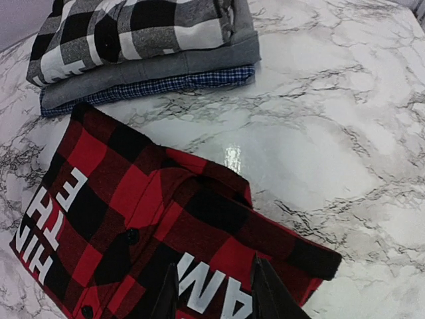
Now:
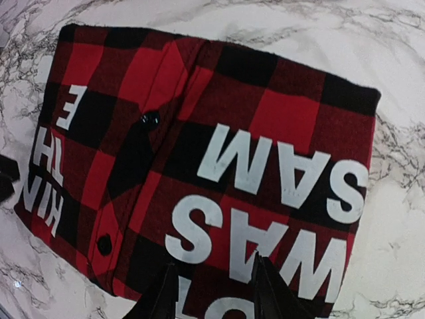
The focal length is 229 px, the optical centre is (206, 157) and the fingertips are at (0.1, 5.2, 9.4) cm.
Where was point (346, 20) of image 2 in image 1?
[253, 112]
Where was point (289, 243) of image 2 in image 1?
out of view
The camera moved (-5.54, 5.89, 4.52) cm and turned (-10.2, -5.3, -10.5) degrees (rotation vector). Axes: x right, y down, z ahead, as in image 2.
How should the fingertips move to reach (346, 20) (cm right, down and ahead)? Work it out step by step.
Match in image 1: (253, 112)
Lens distortion: too large to triangulate
Depth by eye: about 16.4 cm
Right of the camera: about 13.3 cm
Down from the camera: about -13.1 cm
Offset = (right, down, depth) - fingertips = (13.3, -13.1, 16.4) - (0.1, 5.2, 9.4) = (13.2, -18.3, 7.0) cm
Between the fingers? no
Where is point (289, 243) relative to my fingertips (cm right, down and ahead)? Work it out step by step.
Match in image 1: out of view, so can't triangulate
Depth by eye: about 11.1 cm
Right of the camera: about 4.4 cm
Down from the camera: about 4.6 cm
Offset = (right, down, depth) - fingertips = (4.4, 4.6, 11.1) - (0.1, 5.2, 9.4) = (4.3, -0.6, 1.7) cm
Between the fingers? no
